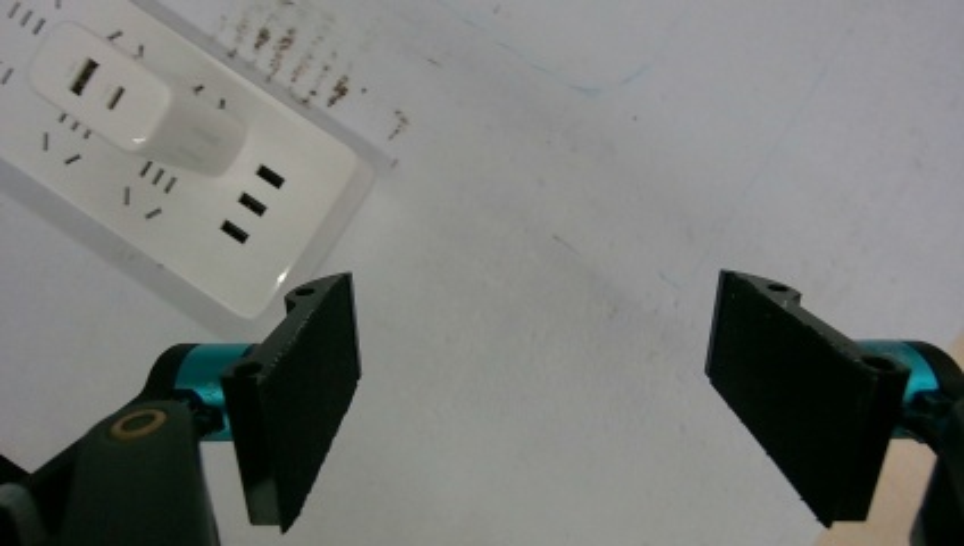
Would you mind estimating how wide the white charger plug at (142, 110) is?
31 millimeters.

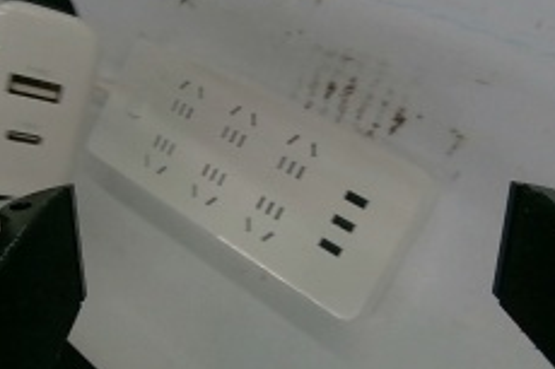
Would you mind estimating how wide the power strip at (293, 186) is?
85 millimeters.

